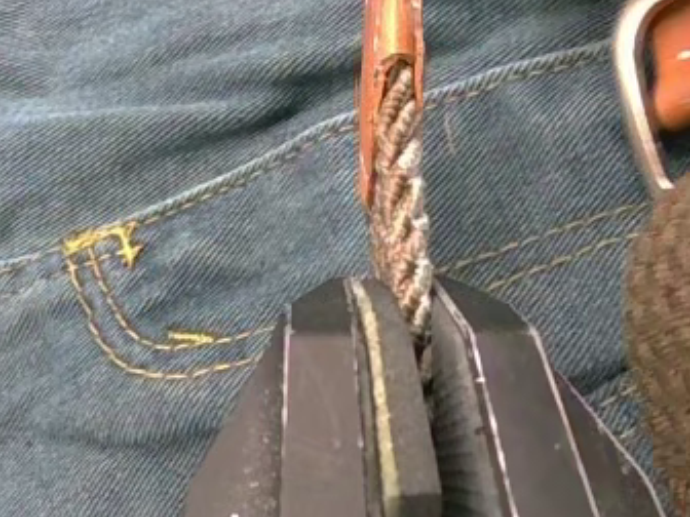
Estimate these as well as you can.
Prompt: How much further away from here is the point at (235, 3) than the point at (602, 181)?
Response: 34 mm.

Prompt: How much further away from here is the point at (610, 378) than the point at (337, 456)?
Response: 62 mm.

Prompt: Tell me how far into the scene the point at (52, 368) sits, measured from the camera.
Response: 158 mm.

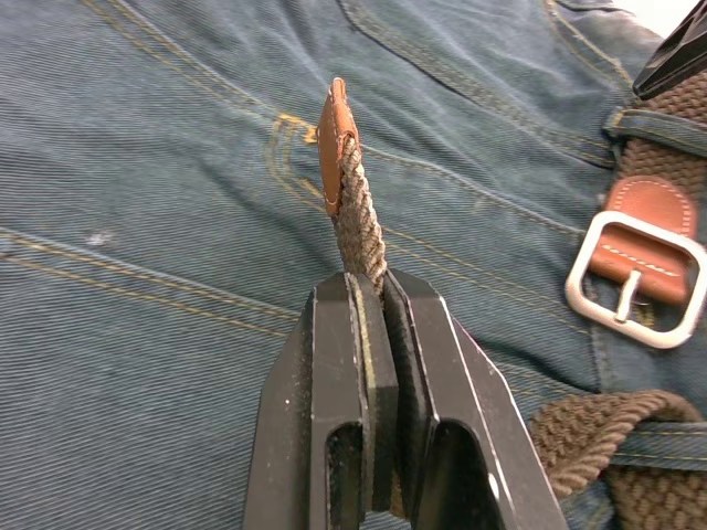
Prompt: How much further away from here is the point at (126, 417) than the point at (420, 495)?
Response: 44 mm.

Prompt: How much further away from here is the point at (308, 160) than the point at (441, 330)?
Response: 89 mm.

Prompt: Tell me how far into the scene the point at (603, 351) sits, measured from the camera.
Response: 138 mm.

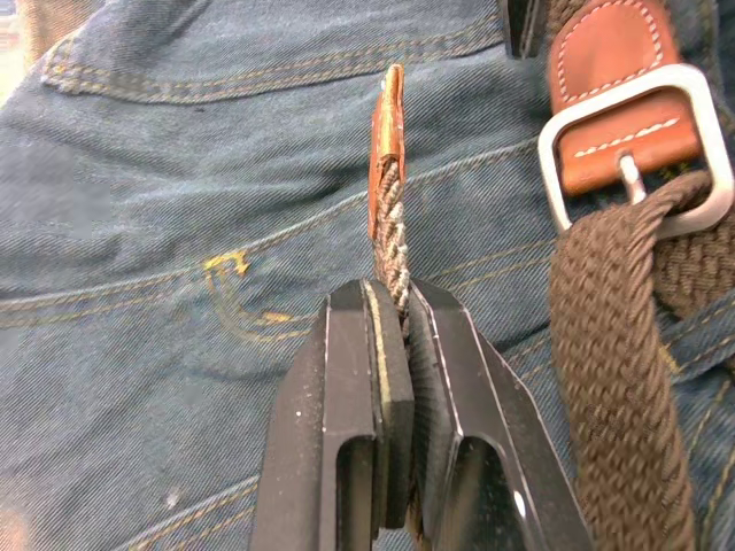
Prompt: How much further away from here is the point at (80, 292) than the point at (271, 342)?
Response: 23 mm.

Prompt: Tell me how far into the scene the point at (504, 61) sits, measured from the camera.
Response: 148 mm.

